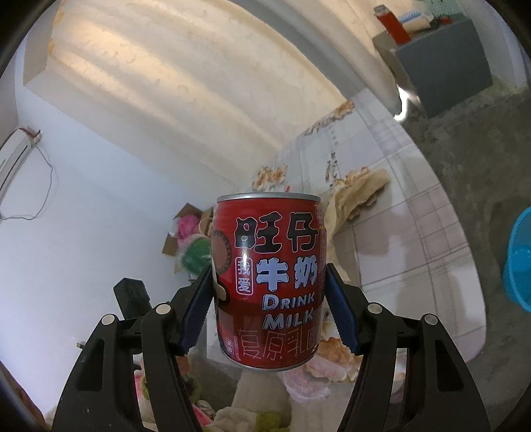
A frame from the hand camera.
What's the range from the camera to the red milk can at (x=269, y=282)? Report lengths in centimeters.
8.7cm.

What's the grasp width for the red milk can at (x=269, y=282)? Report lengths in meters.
0.054m.

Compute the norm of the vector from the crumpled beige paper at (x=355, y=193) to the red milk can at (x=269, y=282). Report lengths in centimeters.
26.3cm.

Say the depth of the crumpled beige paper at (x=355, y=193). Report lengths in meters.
0.302m.

